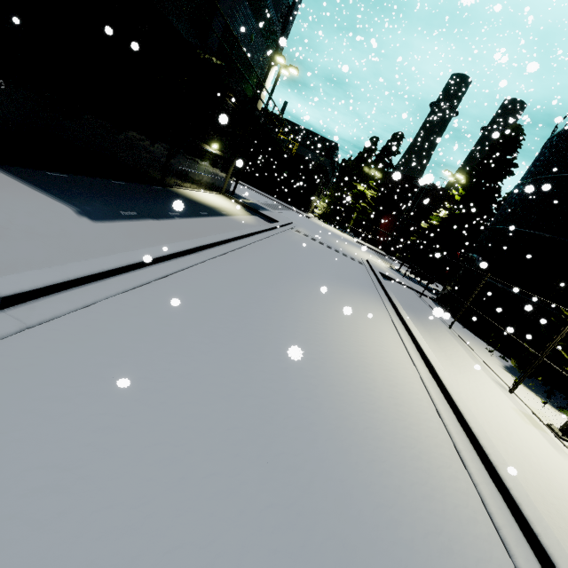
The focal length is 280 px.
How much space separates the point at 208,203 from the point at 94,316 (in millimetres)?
12660

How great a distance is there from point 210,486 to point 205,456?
0.30 m

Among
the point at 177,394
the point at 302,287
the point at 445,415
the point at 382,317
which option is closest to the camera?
the point at 177,394

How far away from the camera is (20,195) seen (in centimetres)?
628

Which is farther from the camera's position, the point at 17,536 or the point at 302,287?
the point at 302,287

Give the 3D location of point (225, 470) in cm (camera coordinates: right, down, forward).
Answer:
(-60, 193, 293)

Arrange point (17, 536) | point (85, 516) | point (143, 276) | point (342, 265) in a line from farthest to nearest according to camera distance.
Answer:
point (342, 265) → point (143, 276) → point (85, 516) → point (17, 536)

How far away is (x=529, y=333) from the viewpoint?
13.6 m

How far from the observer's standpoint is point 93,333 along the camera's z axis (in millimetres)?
3812

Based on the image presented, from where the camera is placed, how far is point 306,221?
117 ft

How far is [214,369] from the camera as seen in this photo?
4.21 meters

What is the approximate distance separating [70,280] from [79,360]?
150 centimetres

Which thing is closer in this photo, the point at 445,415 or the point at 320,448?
the point at 320,448

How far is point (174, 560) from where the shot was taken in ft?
7.04

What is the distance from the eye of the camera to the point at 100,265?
4.79 meters

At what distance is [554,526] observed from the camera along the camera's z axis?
184 inches

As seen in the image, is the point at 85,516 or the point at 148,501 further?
the point at 148,501

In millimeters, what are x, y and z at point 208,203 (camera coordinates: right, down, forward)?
(-4187, -4432, 15672)

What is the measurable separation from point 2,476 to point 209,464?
161 centimetres

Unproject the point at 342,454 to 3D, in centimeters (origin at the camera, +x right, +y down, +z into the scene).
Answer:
(78, 230, 382)

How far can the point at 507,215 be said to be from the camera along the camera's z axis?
57.3 feet

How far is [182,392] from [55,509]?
155 cm

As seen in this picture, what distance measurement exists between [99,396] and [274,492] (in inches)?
83.4
